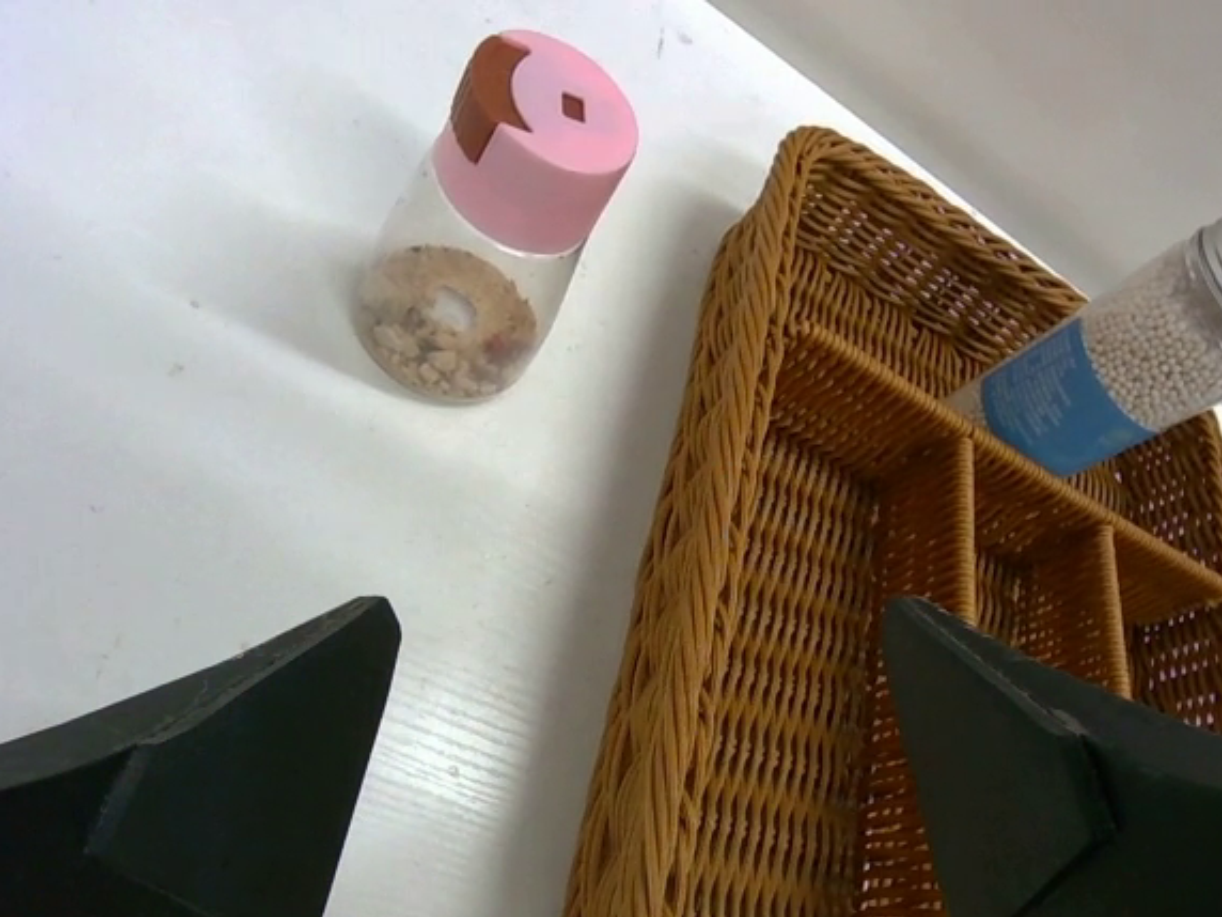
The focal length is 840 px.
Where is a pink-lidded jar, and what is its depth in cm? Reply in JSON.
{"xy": [503, 201], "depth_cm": 21.6}
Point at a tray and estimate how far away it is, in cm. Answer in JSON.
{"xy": [750, 886], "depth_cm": 26.5}
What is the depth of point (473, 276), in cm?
23.9
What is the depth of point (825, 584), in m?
0.329
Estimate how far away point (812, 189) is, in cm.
37.5
